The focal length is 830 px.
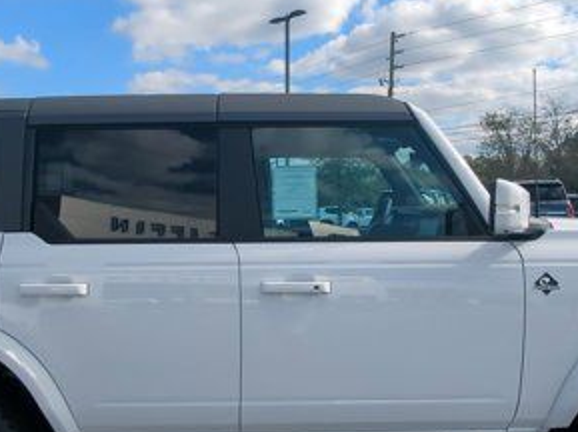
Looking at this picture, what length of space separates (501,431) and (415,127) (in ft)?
4.50

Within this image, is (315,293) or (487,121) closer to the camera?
(315,293)

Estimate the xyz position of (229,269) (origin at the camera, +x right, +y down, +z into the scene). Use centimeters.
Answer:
(-25, 22, 343)

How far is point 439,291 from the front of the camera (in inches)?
135

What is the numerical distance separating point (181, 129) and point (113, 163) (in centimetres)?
33

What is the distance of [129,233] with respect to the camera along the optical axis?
3526mm

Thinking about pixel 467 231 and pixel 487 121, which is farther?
pixel 487 121

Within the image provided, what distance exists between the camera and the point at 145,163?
3.63m

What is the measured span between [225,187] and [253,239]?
10.4 inches

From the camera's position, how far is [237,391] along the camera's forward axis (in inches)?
135

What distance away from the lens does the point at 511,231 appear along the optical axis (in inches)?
134

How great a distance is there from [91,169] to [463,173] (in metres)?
1.61

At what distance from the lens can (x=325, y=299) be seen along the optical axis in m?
3.41

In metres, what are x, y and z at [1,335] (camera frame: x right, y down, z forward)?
(-1.19, 0.49, 3.40)

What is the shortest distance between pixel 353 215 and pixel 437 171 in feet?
1.36

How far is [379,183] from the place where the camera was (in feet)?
12.0

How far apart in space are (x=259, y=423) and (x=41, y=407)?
902 mm

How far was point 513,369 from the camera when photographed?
3.45 m

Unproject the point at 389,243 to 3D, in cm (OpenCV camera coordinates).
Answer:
(42, 12, 352)

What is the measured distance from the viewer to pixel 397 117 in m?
3.68

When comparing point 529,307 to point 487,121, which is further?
point 487,121
